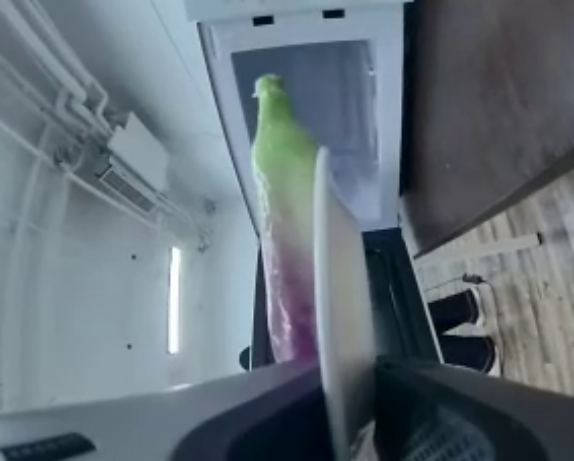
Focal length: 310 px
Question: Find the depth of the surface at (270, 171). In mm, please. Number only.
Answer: 121

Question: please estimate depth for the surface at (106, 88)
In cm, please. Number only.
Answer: 280.3

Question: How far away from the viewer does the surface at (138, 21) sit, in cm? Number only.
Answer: 211.7

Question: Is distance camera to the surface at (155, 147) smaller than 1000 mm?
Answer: No

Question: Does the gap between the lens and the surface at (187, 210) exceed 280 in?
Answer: No

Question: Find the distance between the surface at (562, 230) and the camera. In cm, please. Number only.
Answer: 87.4

